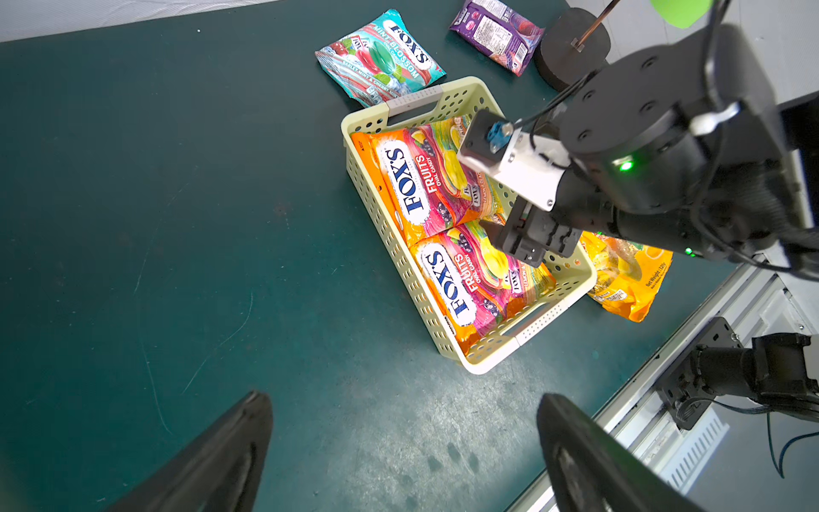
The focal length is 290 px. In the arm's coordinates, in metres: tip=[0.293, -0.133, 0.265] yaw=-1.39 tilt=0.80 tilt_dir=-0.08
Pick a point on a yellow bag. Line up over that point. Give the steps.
Yellow bag: pixel (632, 265)
Going straight down, the gripper lands at: (349, 362)
Error right in the image ≈ 0.384 m
Error up in the image ≈ 0.117 m
Image right, in the arm's axes = (cos(yaw), sin(yaw)) = (cos(-1.39), sin(-1.39)) = (0.180, -0.984)
Image up, in the arm's axes = (-sin(yaw), cos(yaw)) = (0.984, 0.180)
Move = error right · image right + error up · image up = 0.384 · (0.180, -0.984) + 0.117 · (0.984, 0.180) = (0.184, -0.357) m
Target = tip + move = (0.293, -0.133) + (0.184, -0.357) = (0.477, -0.490) m
Distance to move = √(0.184² + (-0.357)²) = 0.402 m
Lined up to begin with (within 0.02 m)? 0.402 ≥ 0.02, so no
